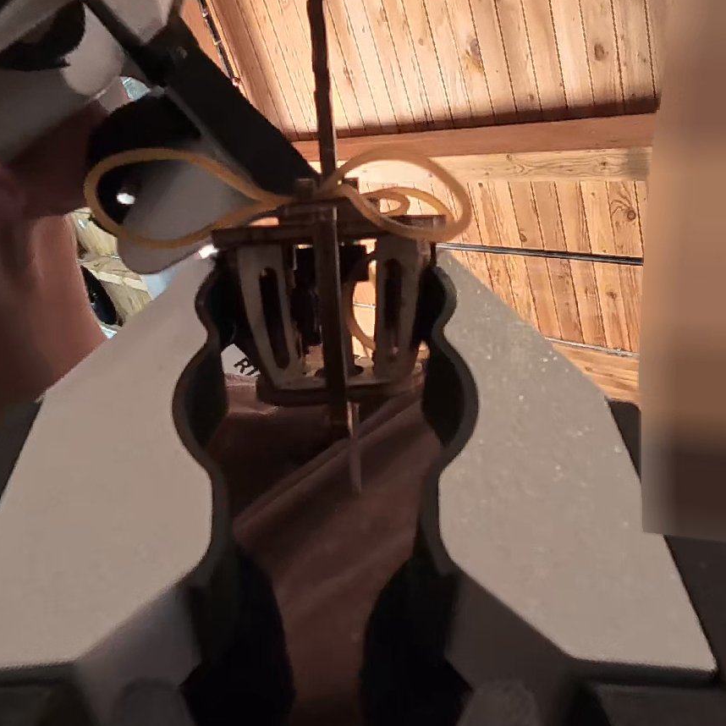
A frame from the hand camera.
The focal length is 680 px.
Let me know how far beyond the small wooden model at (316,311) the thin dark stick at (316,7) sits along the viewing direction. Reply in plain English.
About 24.7 cm.
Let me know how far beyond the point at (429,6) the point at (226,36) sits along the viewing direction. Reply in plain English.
About 104.6 cm.
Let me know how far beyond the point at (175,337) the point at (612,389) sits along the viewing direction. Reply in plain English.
About 364.8 cm.
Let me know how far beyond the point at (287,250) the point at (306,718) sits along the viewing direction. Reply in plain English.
About 18.6 cm.
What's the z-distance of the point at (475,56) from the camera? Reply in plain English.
310.7 cm from the camera.
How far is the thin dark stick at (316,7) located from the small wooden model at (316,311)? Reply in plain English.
Best guess: 31.5 cm.
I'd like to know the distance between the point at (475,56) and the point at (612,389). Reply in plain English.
187.2 cm
